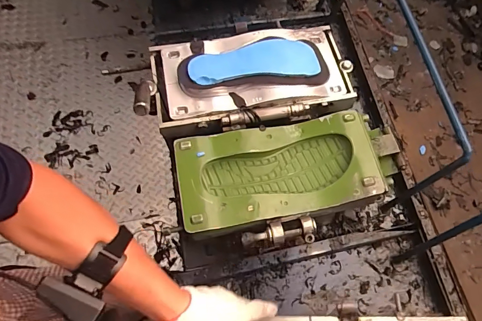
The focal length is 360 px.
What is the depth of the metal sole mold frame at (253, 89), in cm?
72.2
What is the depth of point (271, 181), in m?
0.61
